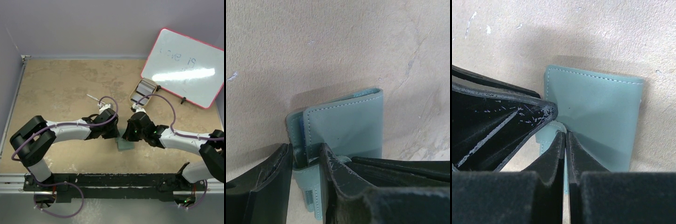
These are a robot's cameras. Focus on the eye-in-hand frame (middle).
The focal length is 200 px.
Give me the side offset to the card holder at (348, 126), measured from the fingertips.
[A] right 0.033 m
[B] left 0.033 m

A

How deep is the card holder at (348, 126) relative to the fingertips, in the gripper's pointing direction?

0.016 m.

